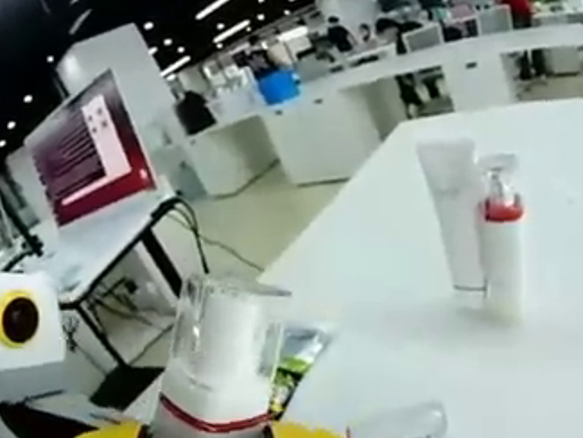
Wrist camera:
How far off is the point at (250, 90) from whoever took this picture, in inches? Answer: approx. 131.0 inches
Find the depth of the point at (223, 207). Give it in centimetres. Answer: approx. 368.7 centimetres
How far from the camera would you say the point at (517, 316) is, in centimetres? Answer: approx. 33.7 centimetres
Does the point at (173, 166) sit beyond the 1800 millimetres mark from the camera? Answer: yes
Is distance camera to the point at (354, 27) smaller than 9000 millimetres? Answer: yes
